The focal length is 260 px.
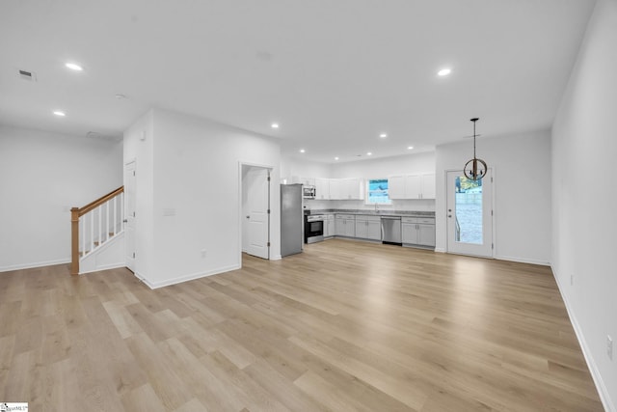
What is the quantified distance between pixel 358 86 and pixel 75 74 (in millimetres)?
3257

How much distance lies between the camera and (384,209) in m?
8.70

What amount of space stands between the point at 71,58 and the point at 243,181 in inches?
155

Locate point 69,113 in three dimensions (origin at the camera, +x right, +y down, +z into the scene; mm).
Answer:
(-3860, -1497, 4199)

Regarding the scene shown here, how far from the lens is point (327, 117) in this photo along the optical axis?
444 cm

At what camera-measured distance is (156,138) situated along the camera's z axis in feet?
13.0

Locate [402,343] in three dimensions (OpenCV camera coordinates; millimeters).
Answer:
(881, 1283, 2432)

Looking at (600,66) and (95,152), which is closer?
(600,66)

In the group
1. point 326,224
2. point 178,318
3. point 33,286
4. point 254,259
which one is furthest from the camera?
point 326,224

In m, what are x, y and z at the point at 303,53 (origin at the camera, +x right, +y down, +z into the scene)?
(-0.05, -1.48, 2.52)

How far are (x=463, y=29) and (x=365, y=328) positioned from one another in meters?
2.88

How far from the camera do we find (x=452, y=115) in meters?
4.33

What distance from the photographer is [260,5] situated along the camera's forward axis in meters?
1.90

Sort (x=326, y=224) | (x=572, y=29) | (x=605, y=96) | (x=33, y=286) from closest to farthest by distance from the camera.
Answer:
(x=605, y=96), (x=572, y=29), (x=33, y=286), (x=326, y=224)

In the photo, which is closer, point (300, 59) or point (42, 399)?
point (42, 399)

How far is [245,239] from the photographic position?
6527 millimetres

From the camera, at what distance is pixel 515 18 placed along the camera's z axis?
6.68ft

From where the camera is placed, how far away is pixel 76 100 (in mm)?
3676

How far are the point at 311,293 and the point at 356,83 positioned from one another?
2.87 m

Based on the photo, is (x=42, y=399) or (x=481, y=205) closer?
(x=42, y=399)

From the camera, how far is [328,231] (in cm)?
898

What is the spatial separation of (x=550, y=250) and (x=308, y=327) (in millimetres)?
5355

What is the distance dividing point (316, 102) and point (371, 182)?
5.73 metres
